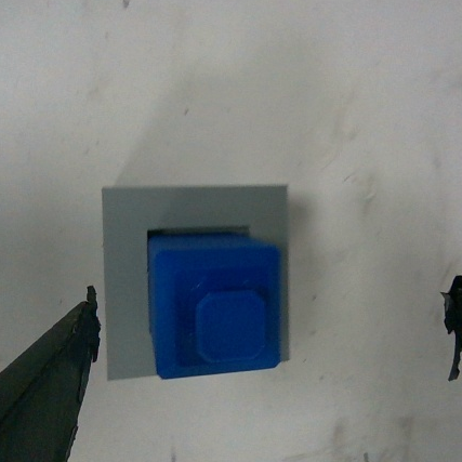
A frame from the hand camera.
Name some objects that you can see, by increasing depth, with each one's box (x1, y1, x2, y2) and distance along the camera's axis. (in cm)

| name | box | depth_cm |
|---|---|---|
| blue plastic block | [148, 234, 281, 379] | 13.4 |
| gray square base | [103, 185, 289, 380] | 19.8 |

